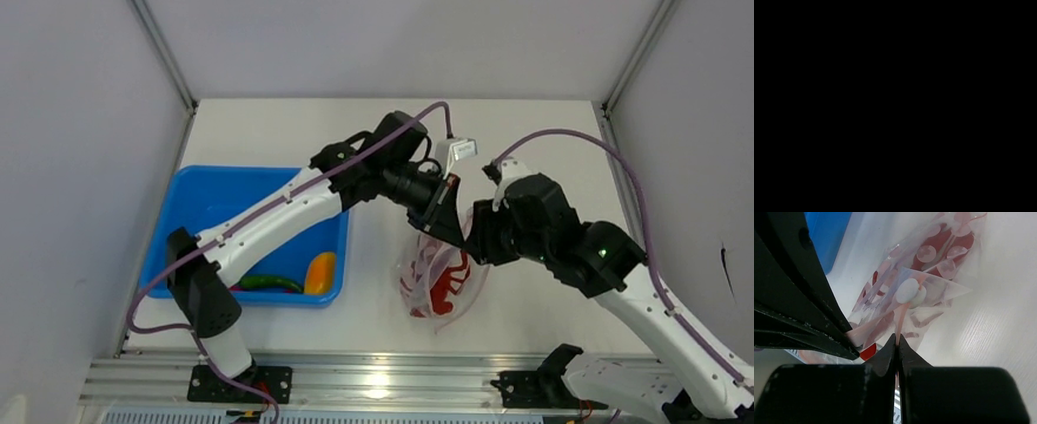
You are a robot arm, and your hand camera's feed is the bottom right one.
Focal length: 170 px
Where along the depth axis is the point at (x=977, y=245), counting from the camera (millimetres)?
330mm
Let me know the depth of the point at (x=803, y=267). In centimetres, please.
7.0cm
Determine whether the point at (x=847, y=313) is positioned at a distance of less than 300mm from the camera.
no
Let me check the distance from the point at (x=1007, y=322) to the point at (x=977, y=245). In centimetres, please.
15.7cm
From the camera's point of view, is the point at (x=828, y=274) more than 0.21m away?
yes
